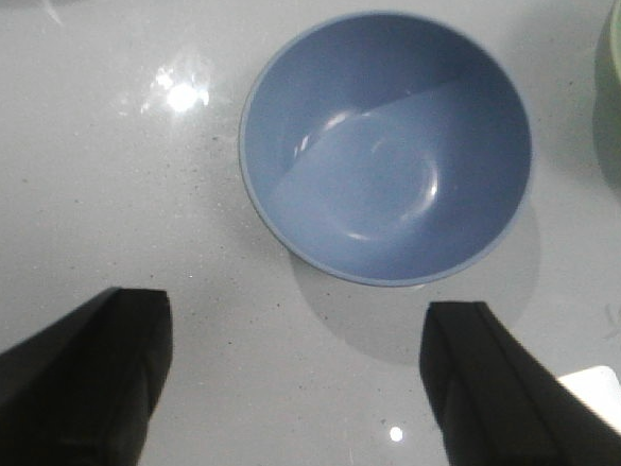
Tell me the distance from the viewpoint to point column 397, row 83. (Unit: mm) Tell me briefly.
From the lens, point column 397, row 83 is about 283mm away.

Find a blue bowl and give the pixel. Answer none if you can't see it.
column 387, row 144

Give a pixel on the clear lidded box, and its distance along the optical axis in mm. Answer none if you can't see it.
none

